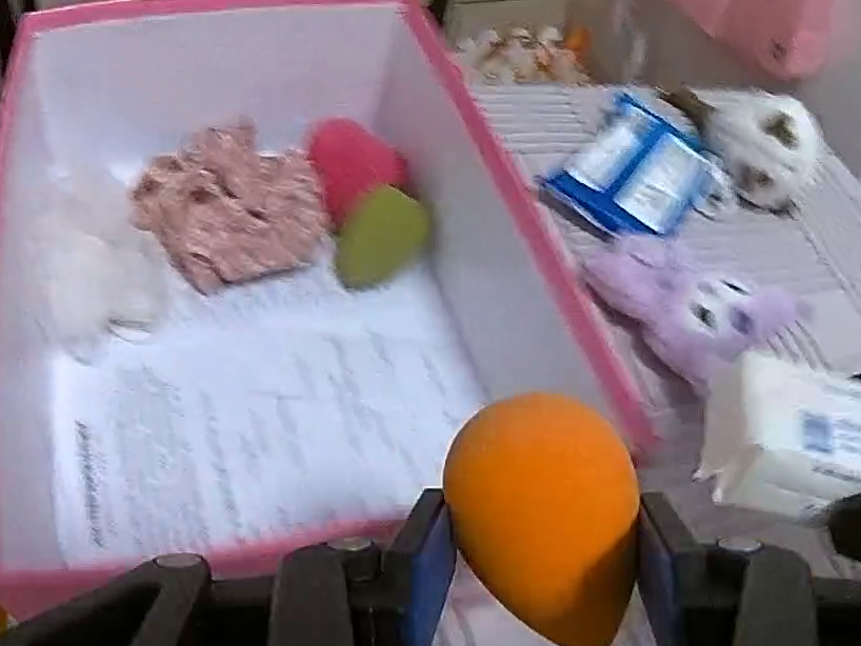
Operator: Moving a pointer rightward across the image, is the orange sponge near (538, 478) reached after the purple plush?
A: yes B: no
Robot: B: no
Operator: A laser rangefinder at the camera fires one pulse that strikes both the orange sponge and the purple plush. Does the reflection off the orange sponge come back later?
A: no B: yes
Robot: A: no
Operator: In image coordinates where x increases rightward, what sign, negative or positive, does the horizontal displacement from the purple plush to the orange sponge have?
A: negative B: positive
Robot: A: negative
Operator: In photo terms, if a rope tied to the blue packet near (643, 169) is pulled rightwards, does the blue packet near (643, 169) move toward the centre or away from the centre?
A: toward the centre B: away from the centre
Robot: B: away from the centre
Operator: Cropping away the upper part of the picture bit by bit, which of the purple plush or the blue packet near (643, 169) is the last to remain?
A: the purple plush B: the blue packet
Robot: A: the purple plush
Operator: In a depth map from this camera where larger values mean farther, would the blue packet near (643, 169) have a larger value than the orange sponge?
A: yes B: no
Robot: A: yes
